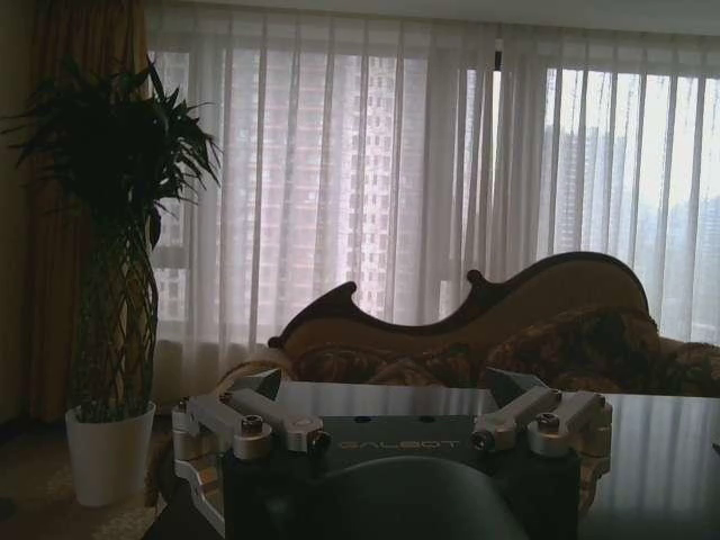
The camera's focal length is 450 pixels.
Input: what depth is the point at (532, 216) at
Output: 2.56m
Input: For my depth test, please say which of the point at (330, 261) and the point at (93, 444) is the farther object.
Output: the point at (330, 261)
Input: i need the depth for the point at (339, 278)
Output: 2.48m
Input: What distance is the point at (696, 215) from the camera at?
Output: 2.58m
